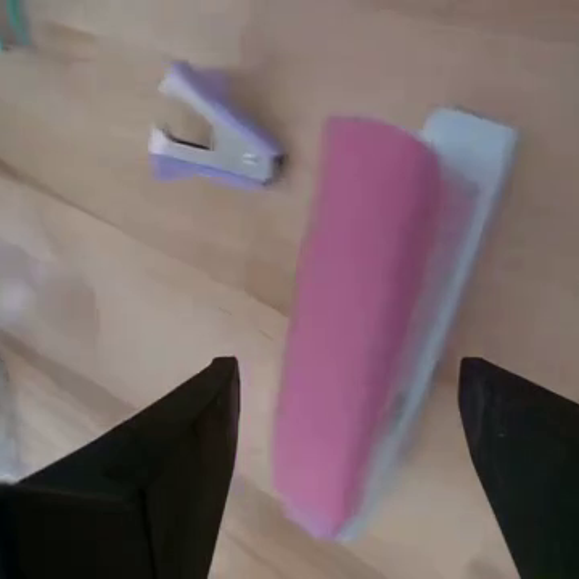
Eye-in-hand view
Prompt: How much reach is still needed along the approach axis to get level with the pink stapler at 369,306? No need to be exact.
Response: approximately 2 centimeters

